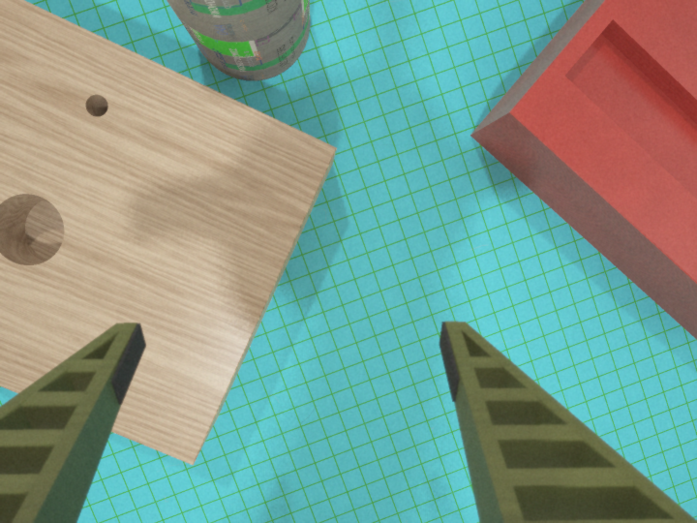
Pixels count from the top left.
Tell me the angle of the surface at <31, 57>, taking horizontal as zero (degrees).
0 degrees
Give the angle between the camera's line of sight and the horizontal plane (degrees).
85 degrees
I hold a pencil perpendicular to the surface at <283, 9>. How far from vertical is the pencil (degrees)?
90 degrees
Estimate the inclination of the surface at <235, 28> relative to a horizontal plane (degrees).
90 degrees
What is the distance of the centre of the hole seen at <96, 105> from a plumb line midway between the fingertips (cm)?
12.2 centimeters
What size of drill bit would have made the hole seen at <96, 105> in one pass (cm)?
1.0 centimeters
